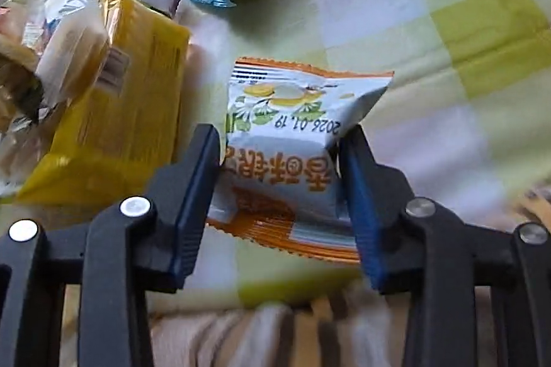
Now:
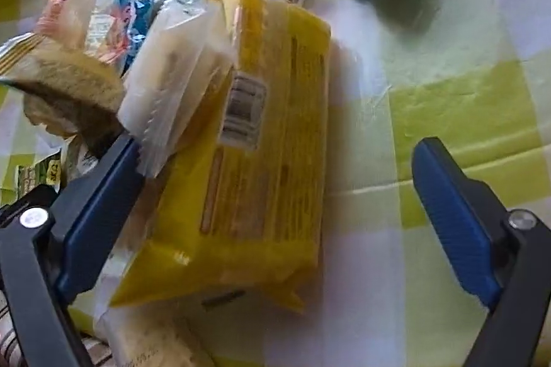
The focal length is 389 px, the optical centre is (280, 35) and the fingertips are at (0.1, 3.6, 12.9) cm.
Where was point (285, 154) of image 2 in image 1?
[141, 104]
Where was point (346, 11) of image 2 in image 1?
[207, 25]
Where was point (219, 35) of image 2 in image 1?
[100, 22]
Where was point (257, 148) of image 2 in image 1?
[120, 95]
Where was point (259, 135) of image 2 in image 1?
[122, 87]
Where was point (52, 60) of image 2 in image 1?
out of view
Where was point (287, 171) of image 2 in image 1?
[142, 117]
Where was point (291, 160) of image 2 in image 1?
[145, 110]
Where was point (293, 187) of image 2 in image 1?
[146, 129]
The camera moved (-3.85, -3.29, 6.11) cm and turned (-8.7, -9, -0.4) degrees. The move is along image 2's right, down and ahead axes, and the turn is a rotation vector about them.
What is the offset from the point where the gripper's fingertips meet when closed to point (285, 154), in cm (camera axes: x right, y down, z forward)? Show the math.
In image 1: (141, 104)
Lens distortion: small
Without the rotation = (141, 104) rotated by (8.7, 9, 0.4) degrees = (208, 42)
Parallax in y = 42 − 154 = -112 px
Pixels from centre = 42 − 35 = 7 px
Depth = (focal length × move down − pixels from centre × move ahead) ÷ parallax = (389 × (-3.29) − 7 × 6.11) ÷ (-112) = (-1279.81 − 42.77) ÷ (-112) = -1322.58 ÷ (-112) = 11.8 cm
Right of the camera = (x − centre x) × depth ÷ focal length = (285 − 280) × 11.8 ÷ 389 = 0.2 cm
Down from the camera = (y − centre y) × depth ÷ focal length = (154 − 35) × 11.8 ÷ 389 = 3.6 cm
Offset = (right, down, depth) − fingertips = (0.2, 3.6, 11.8) − (0.1, 3.6, 12.9) = (0.1, 0.0, -1.1) cm
Between the fingers? yes
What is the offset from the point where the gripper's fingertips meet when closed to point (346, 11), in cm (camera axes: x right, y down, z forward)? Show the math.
In image 1: (207, 25)
Lens distortion: small
Without the rotation = (207, 25) rotated by (8.7, 9, 0.4) degrees = (269, -35)
Parallax in x = 269 − 346 = -77 px
Pixels from centre = 269 − 280 = -11 px
Depth = (focal length × move right − pixels from centre × move ahead) ÷ parallax = (389 × (-3.85) − (-11) × 6.11) ÷ (-77) = (-1497.65 − (-67.21)) ÷ (-77) = -1430.44 ÷ (-77) = 18.6 cm
Right of the camera = (x − centre x) × depth ÷ focal length = (346 − 280) × 18.6 ÷ 389 = 3.2 cm
Down from the camera = (y − centre y) × depth ÷ focal length = (11 − 35) × 18.6 ÷ 389 = -1.1 cm
Offset = (right, down, depth) − fingertips = (3.2, -1.1, 18.6) − (0.1, 3.6, 12.9) = (3.1, -4.7, 5.7) cm
Between the fingers? no
